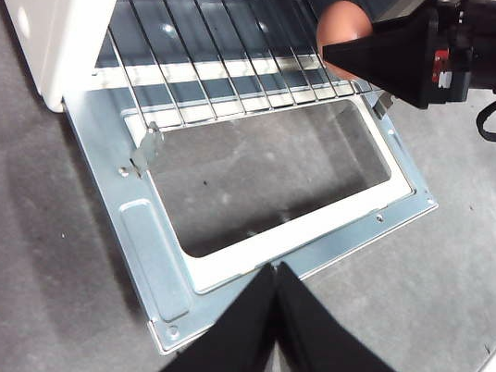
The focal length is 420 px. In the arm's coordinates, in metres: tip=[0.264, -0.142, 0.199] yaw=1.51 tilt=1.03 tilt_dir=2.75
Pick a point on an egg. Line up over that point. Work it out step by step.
Egg: at (344, 21)
Going straight down, the gripper lands at: (138, 367)
Offset right in the picture ≈ 0.085 m
Offset up in the picture ≈ 0.232 m
Picture right, in the arm's axes = (cos(yaw), sin(yaw)) = (cos(1.51), sin(1.51)) = (0.061, 0.998)
Picture up, in the arm's axes = (-sin(yaw), cos(yaw)) = (-0.998, 0.061)
Move = offset right * picture right + offset up * picture up = 0.085 * (0.061, 0.998) + 0.232 * (-0.998, 0.061) = (-0.226, 0.099) m
Target = tip + move = (0.264, -0.142) + (-0.226, 0.099) = (0.038, -0.043) m
Distance to move = sqrt((-0.226)^2 + 0.099^2) = 0.247 m
Already lined up (within 0.02 m)? 0.247 >= 0.02, so no
